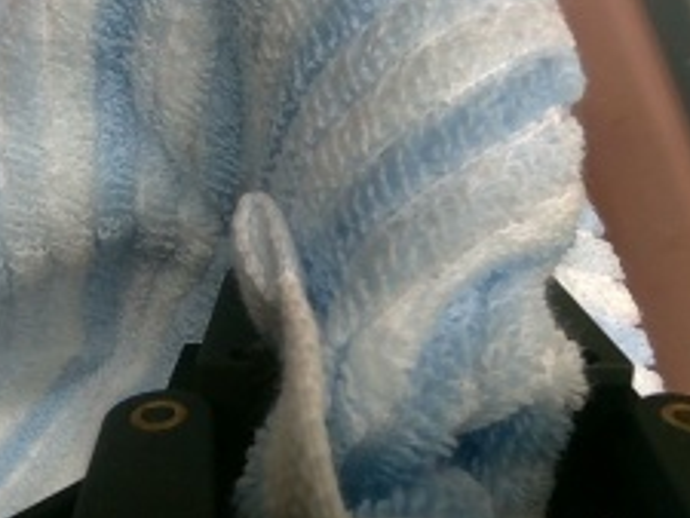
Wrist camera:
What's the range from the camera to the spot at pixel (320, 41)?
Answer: Looking through the camera, the spot at pixel (320, 41) is about 8.0 cm away.
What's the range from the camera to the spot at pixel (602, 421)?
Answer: Looking through the camera, the spot at pixel (602, 421) is about 7.5 cm away.
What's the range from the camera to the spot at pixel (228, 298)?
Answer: Looking through the camera, the spot at pixel (228, 298) is about 8.8 cm away.
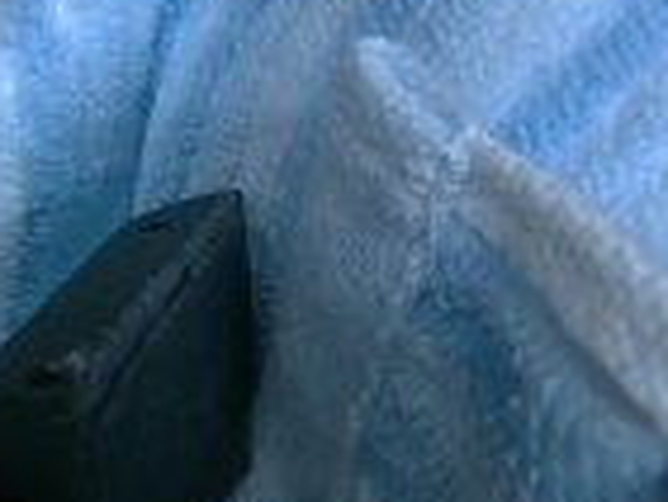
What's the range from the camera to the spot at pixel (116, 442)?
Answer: Looking through the camera, the spot at pixel (116, 442) is about 7.3 cm away.
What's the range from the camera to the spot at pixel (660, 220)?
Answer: Looking through the camera, the spot at pixel (660, 220) is about 7.0 cm away.
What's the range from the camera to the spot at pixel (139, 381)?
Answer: Looking through the camera, the spot at pixel (139, 381) is about 7.6 cm away.
